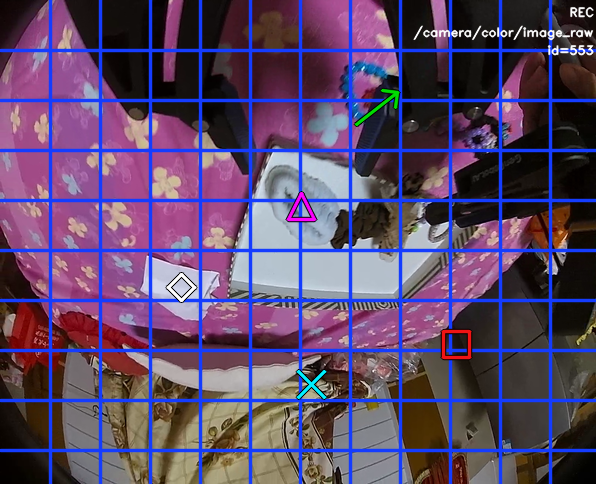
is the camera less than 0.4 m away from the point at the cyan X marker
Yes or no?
no

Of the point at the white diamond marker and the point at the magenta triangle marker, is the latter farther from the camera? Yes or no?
no

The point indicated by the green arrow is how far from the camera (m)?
0.065 m

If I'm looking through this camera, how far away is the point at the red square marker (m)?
1.333 m

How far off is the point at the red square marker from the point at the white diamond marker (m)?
1.875 m

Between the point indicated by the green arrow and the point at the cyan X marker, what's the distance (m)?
0.875 m

